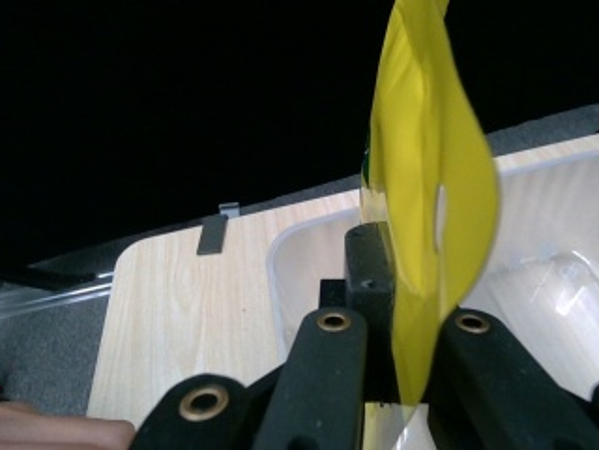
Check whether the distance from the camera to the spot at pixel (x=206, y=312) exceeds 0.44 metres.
nope
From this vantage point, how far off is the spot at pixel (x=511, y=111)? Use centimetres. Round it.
96 centimetres
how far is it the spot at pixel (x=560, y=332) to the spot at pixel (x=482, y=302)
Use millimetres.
53 millimetres
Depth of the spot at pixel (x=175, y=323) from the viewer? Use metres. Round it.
0.32 metres
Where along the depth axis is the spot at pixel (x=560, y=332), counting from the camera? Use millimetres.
257 millimetres
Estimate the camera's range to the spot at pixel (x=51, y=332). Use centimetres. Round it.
114 centimetres
